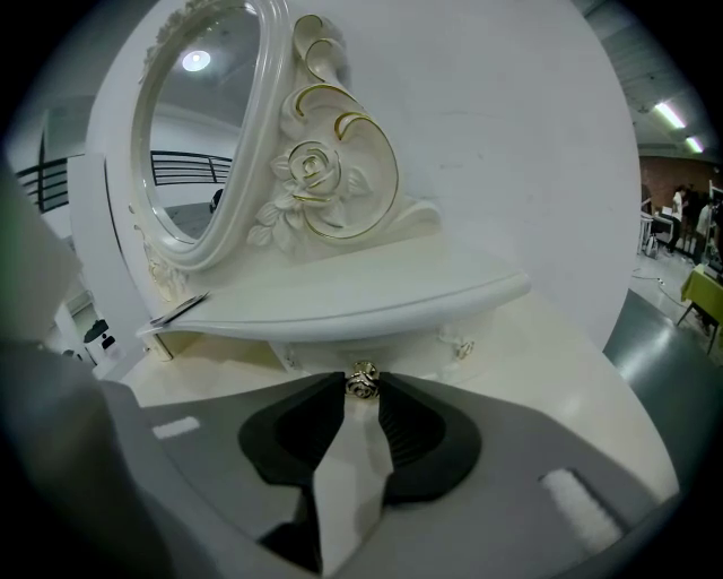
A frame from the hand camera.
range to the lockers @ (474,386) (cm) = not found
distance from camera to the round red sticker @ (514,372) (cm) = not found
